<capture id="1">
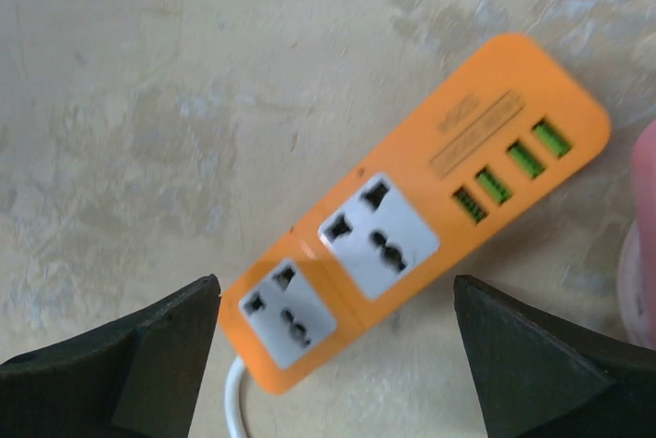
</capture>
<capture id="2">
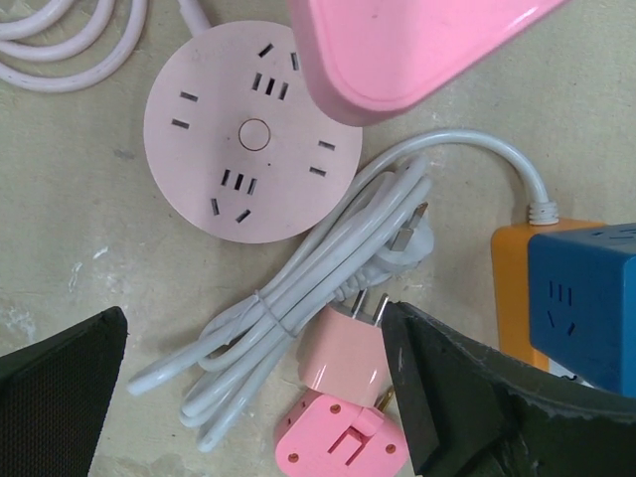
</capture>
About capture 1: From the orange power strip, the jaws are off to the left as seen in the photo.
